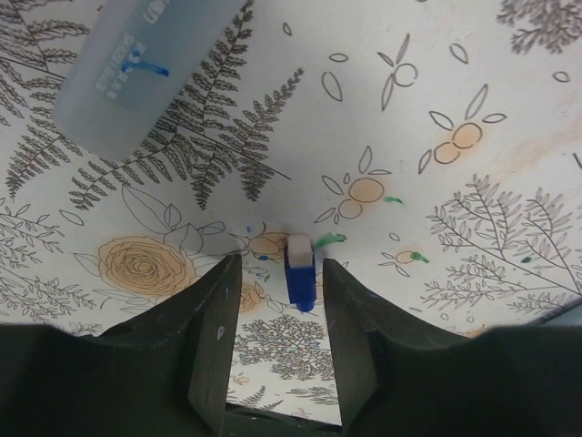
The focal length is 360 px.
**Question:** please estimate depth for the surface at 204,216
Measure in inches.
**Answer:** 5.3

**Question:** What's the distance from my viewpoint to the surface at 455,143? Measure in inches.
**Answer:** 4.6

**Question:** Estimate the distance from the camera to the surface at 37,261. Measure in inches.
**Answer:** 5.9

**Question:** I'd like the distance from the camera to the surface at 224,43. Measure in inches.
**Answer:** 3.7

